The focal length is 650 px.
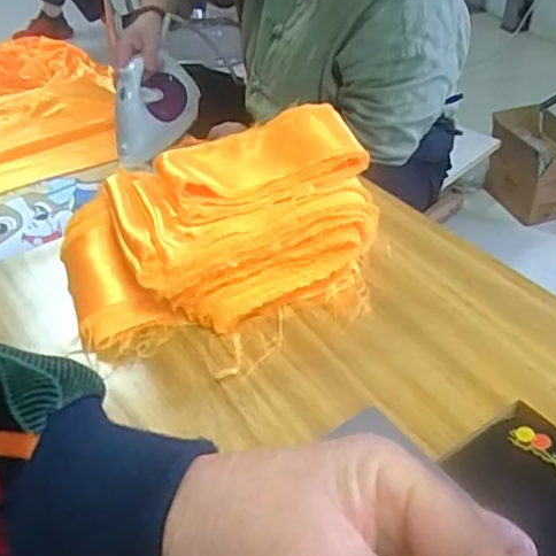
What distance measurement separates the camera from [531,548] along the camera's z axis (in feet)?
0.658

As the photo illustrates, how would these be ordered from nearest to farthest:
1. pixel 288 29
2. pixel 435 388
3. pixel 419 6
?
pixel 435 388 < pixel 419 6 < pixel 288 29

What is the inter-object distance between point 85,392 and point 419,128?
89.9 cm

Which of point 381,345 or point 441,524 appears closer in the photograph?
point 441,524

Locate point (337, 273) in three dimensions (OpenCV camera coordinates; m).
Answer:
(0.033, -0.002, 0.367)

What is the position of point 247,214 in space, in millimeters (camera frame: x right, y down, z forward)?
(-16, -35, 352)

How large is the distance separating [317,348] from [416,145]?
77.3cm

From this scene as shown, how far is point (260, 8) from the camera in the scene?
113.9 cm

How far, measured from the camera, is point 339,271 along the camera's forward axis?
366 millimetres

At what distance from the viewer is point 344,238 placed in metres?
0.357

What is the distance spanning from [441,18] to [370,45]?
119 mm

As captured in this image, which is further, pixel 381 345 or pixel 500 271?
pixel 500 271

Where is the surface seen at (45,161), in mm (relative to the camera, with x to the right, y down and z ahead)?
(-386, -194, 1079)

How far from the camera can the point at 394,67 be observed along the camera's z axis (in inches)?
37.54

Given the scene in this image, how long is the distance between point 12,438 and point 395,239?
273mm

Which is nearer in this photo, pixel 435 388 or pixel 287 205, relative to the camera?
pixel 435 388

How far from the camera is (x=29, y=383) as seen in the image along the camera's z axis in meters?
0.203

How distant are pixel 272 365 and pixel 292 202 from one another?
88 mm

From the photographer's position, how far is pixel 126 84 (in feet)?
3.488

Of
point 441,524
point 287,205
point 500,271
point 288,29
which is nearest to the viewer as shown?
point 441,524

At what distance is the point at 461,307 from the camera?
14.24 inches

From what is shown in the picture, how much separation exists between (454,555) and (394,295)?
0.207 meters

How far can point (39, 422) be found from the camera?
0.647 feet
